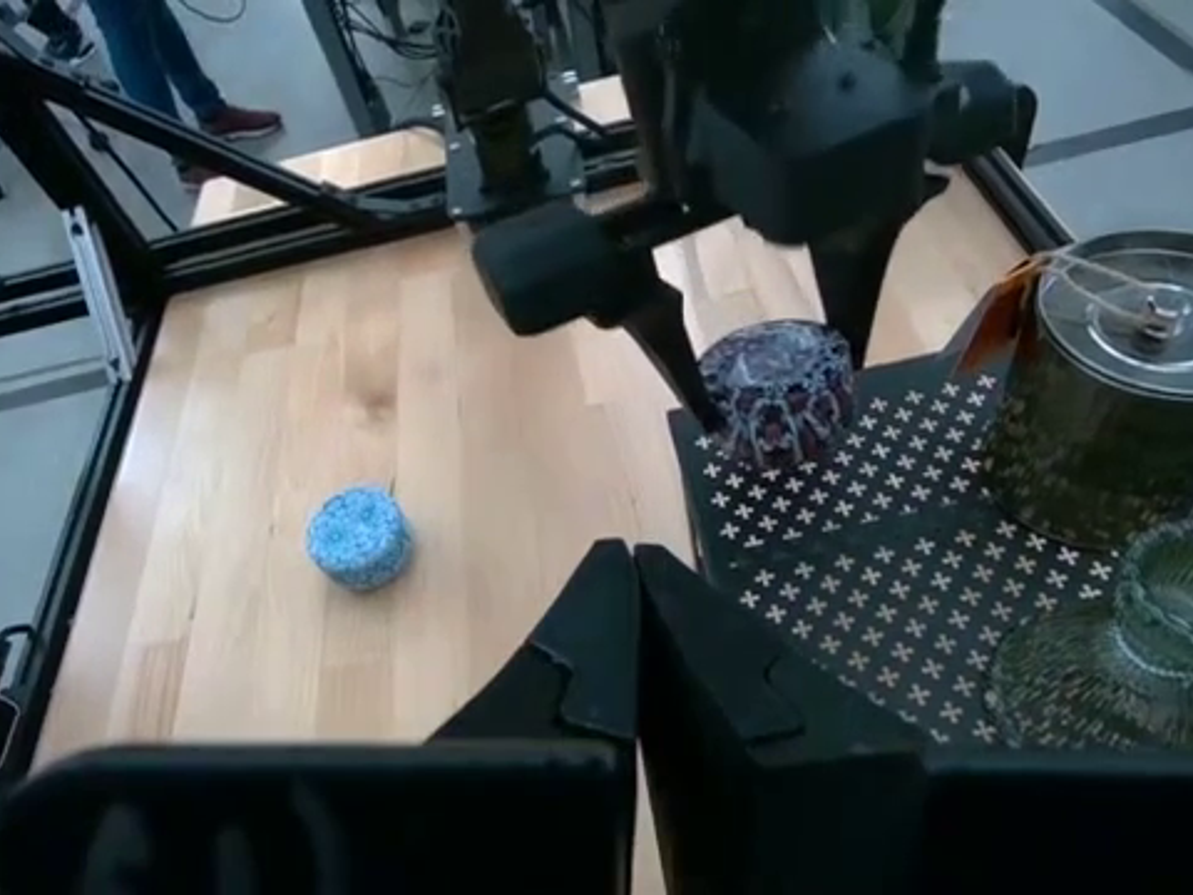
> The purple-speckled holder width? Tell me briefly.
Somewhere near 51 millimetres.
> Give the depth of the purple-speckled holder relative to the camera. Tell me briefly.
Somewhere near 304 millimetres.
